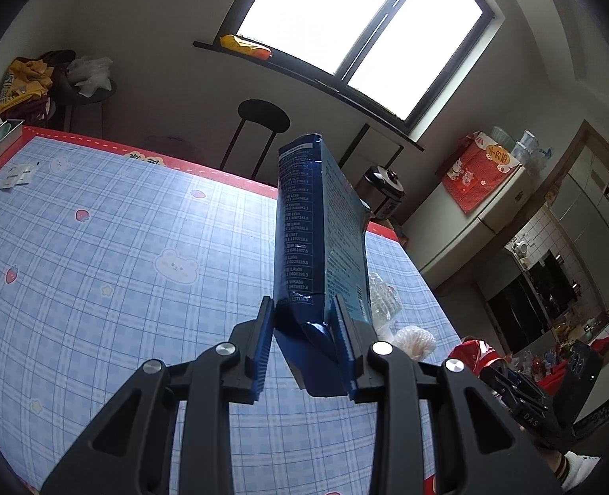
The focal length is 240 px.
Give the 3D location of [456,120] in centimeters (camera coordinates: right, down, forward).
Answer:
(111.5, -92.6, 135.1)

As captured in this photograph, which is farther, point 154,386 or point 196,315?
point 196,315

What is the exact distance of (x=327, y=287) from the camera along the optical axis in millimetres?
112

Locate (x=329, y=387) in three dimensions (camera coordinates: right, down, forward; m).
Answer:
(0.013, 0.070, 0.107)

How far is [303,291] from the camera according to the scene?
4.28 inches

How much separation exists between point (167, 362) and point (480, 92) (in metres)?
2.156

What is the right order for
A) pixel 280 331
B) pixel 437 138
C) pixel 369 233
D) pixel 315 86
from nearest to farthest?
pixel 280 331 → pixel 369 233 → pixel 315 86 → pixel 437 138

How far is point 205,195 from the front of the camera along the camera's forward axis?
42.9 cm

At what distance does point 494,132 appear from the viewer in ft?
4.039

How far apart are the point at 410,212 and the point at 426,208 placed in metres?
0.288

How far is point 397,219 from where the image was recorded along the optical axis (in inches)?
79.66

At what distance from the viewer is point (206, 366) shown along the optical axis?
6.6cm

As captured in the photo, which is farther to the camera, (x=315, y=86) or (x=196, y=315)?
(x=315, y=86)

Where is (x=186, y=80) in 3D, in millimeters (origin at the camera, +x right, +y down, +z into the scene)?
(-541, -768, 829)

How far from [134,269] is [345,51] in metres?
1.427

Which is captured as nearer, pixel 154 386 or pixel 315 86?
pixel 154 386

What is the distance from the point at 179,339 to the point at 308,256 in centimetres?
22.6

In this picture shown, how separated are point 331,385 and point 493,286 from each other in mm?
3655

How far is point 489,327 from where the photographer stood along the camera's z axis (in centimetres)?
239.7

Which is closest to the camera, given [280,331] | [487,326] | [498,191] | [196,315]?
[280,331]

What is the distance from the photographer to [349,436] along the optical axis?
0.833 feet

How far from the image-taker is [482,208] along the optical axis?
1.305 metres

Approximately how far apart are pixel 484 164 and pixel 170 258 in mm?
1847
